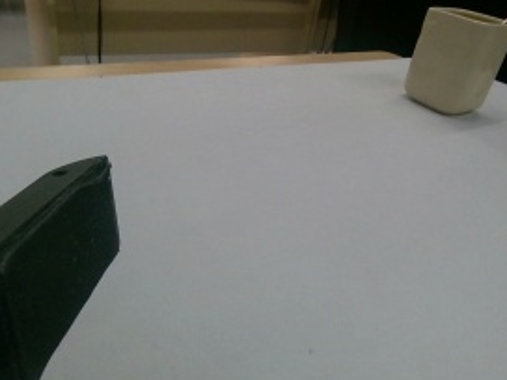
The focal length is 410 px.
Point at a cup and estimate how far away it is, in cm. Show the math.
Position in the image: (465, 40)
Edges: (417, 48), (497, 74)
Span in pixels = √((497 − 417)² + (74 − 48)²) = 84 px
Real span ≈ 9.6 cm
Depth = focal length × real span ÷ span in pixels = 410 × 9.6 ÷ 84 = 46.9 cm
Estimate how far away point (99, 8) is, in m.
1.471
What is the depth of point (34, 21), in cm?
164.0
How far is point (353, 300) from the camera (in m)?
0.206
